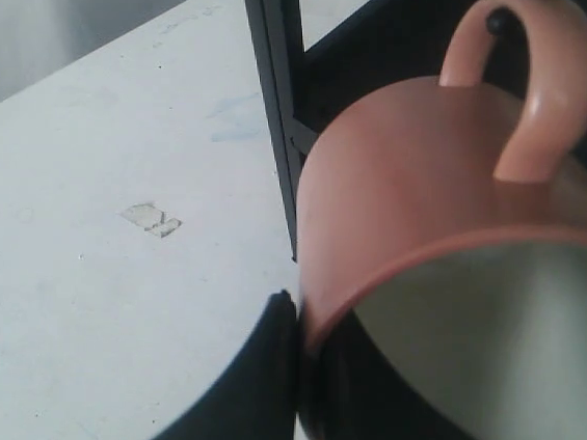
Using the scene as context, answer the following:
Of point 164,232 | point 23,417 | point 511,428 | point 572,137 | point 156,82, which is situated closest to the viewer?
point 572,137

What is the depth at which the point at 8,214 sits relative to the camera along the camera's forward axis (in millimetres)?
460

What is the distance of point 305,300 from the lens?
0.352ft

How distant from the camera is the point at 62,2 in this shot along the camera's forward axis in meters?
0.554

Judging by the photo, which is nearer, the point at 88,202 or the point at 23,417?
the point at 23,417

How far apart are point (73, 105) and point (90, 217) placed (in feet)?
0.509

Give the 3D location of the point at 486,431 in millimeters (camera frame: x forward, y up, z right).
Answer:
(134, -54, 50)

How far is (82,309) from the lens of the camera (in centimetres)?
39.9

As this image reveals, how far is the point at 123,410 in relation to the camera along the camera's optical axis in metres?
0.354

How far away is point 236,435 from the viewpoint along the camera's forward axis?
6.8 cm

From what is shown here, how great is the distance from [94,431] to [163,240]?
0.483 feet

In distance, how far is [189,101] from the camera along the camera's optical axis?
0.520 m

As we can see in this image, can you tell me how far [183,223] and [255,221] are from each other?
61 millimetres

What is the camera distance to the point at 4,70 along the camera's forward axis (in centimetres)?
57.5

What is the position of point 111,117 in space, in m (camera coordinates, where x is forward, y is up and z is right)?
(0.516, 0.103, -0.183)

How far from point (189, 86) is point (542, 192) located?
0.486 metres

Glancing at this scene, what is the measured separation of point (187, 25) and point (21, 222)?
29.1 centimetres

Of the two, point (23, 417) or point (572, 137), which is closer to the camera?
point (572, 137)

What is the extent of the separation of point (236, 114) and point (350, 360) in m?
0.441

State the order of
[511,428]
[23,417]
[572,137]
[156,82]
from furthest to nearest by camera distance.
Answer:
[156,82] > [23,417] > [511,428] > [572,137]

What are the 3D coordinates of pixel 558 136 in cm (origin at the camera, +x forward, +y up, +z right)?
(8.4, 1.4, 4.4)

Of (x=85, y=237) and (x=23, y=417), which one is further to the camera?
(x=85, y=237)

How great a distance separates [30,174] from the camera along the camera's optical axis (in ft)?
1.588
